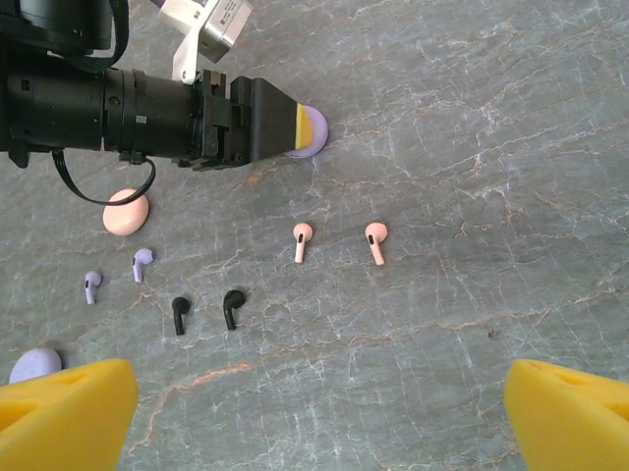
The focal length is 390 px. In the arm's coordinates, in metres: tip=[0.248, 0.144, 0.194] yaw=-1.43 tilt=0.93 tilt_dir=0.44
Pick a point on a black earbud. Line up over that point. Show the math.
Black earbud: pixel (234, 299)
Going straight down, the gripper lands at: (423, 390)
Gap right in the image ≈ -0.141 m
Gap up in the image ≈ 0.070 m
Image right, in the arm's axes = (cos(yaw), sin(yaw)) = (cos(-1.43), sin(-1.43)) = (0.140, -0.990)
Image up, in the arm's axes = (-sin(yaw), cos(yaw)) = (0.990, 0.140)
Move = gap right × image right + gap up × image up = -0.141 × (0.140, -0.990) + 0.070 × (0.990, 0.140) = (0.050, 0.149) m
New position = tip + move = (0.248, 0.144) + (0.050, 0.149) = (0.298, 0.293) m
Distance to move = √(0.050² + 0.149²) = 0.157 m
Already lined up (within 0.02 m)? 0.157 ≥ 0.02, so no
